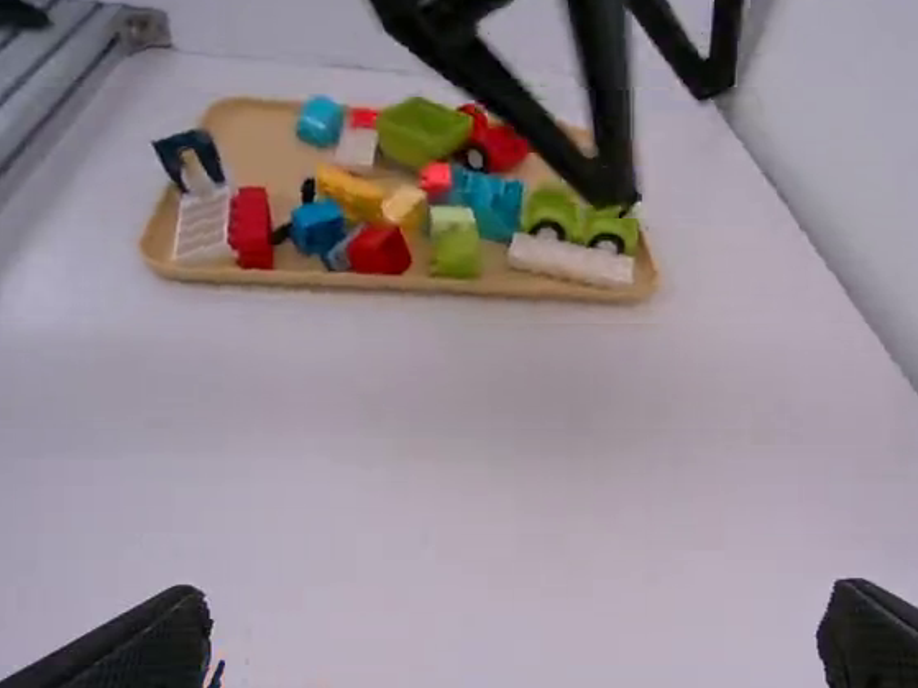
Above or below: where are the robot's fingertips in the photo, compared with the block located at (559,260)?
Below
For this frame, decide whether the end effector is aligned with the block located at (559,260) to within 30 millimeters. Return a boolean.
False
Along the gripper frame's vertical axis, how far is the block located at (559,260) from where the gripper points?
Down by 57 millimeters
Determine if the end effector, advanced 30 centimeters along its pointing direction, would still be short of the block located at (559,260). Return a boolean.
True
